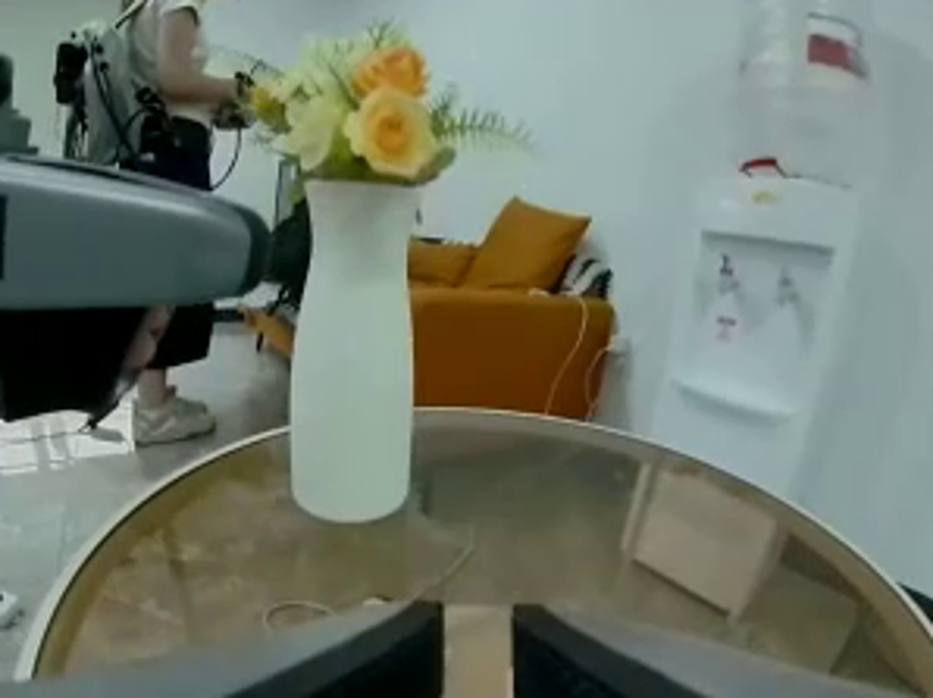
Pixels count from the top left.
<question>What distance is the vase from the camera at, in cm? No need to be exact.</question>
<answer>30</answer>
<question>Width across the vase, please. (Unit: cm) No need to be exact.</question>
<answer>8</answer>
